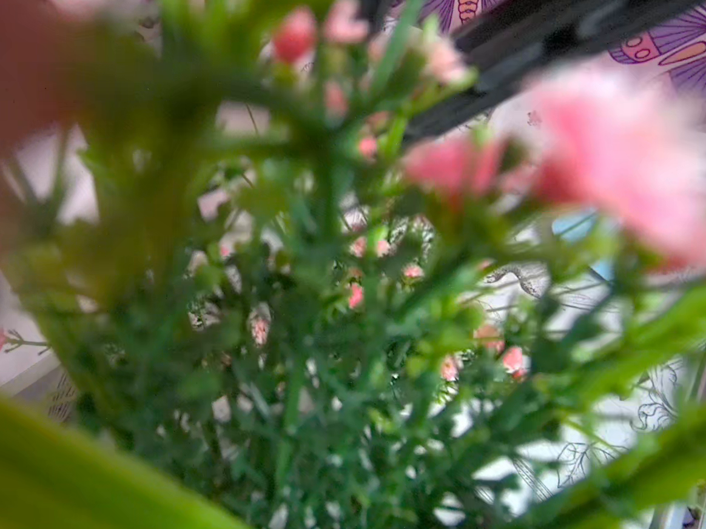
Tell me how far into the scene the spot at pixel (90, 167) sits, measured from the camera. About 42 millimetres.
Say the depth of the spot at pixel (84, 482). About 35 millimetres.
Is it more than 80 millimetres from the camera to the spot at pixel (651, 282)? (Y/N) N.
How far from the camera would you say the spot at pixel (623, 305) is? About 58 millimetres.
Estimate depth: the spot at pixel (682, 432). About 53 millimetres.
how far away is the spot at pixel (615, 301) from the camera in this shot About 58 millimetres.
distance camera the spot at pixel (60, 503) About 34 millimetres.
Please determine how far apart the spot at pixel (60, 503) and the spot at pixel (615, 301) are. About 66 millimetres.
